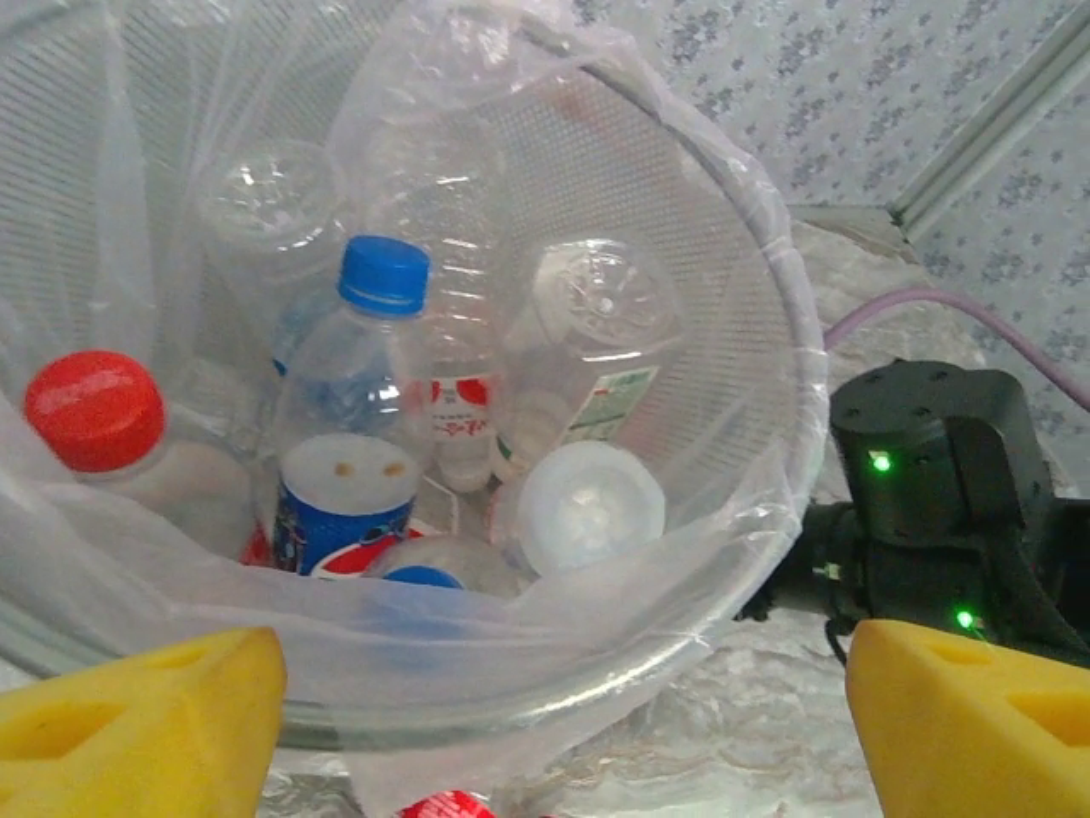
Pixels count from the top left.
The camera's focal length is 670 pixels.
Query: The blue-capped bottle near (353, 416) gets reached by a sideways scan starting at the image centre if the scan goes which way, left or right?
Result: left
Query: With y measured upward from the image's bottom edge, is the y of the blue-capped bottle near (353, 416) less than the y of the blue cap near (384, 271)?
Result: yes
